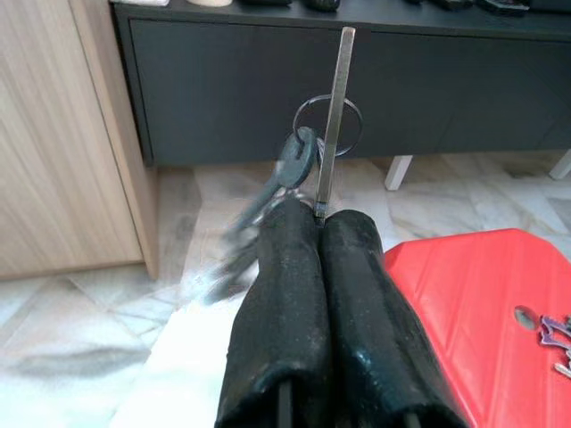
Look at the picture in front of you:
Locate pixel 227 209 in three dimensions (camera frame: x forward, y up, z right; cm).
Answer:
(104.2, 1.2, -17.5)

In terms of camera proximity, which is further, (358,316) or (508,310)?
(508,310)

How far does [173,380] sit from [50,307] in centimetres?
32.6

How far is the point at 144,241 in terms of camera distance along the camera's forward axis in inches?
29.81

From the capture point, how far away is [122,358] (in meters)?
0.732

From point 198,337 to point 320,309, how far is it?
2.585 ft

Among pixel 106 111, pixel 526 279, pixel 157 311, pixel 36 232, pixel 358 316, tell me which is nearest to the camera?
pixel 358 316

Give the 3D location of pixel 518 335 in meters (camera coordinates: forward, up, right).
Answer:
(0.387, -0.131, 0.247)

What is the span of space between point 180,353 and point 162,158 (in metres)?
0.425

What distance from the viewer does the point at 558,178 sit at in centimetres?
137.7

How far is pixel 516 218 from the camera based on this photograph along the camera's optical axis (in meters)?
1.187

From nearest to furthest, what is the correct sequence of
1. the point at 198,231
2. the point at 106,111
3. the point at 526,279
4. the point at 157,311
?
1. the point at 526,279
2. the point at 106,111
3. the point at 157,311
4. the point at 198,231

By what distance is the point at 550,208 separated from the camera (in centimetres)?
125.3

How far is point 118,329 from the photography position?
0.771m

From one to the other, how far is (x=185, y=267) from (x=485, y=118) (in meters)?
0.874

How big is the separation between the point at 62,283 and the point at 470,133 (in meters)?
1.097

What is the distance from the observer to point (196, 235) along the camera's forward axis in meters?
0.965

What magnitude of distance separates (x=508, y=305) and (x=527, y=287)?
48 mm

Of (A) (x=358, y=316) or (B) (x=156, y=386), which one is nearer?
(A) (x=358, y=316)

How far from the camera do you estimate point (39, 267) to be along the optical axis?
74.2cm

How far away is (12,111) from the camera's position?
50.5 cm

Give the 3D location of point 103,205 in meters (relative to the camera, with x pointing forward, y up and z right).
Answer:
(0.662, 0.016, -0.342)

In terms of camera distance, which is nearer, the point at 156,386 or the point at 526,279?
the point at 526,279
